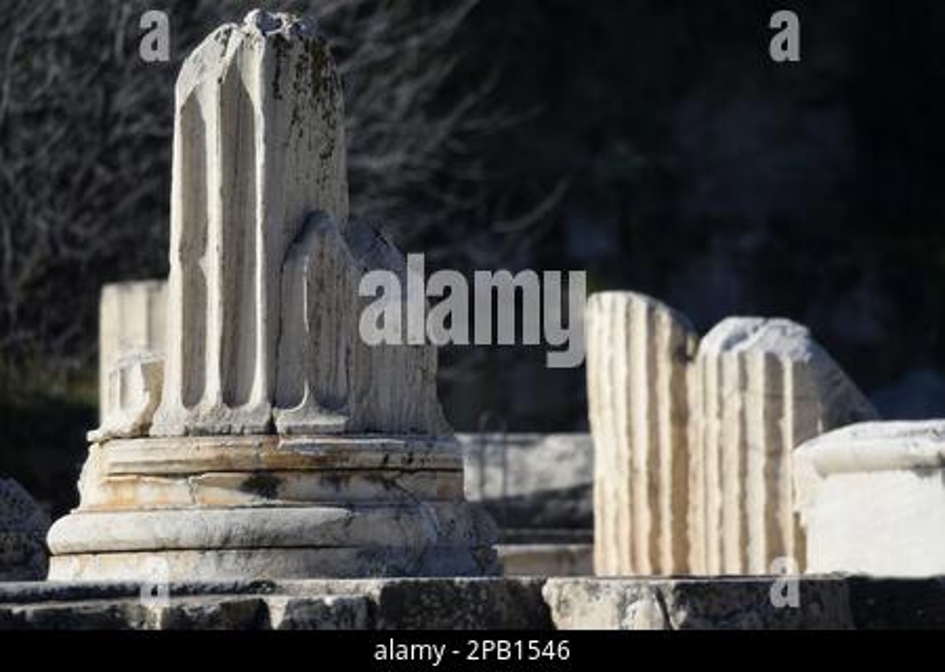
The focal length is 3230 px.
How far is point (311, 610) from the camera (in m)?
8.539
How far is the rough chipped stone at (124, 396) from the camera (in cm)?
1035.2
